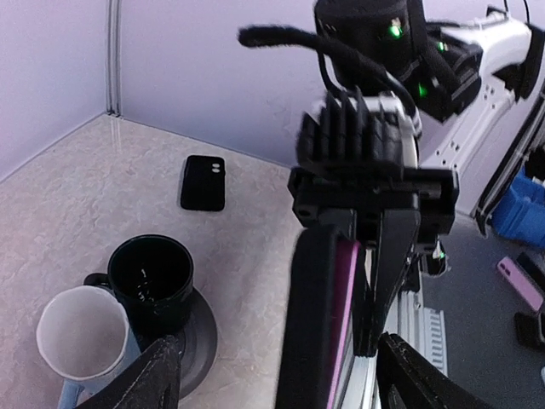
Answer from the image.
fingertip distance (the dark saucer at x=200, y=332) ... 26.0 cm
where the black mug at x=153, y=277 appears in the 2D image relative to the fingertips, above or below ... above
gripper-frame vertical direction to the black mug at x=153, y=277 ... down
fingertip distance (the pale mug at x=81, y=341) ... 24.1 cm
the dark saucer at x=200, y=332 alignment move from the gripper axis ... 8.5 cm to the left, 18.6 cm down
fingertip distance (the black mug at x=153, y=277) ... 29.0 cm
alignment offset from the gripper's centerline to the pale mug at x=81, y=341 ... 18.4 cm to the left, 12.9 cm down
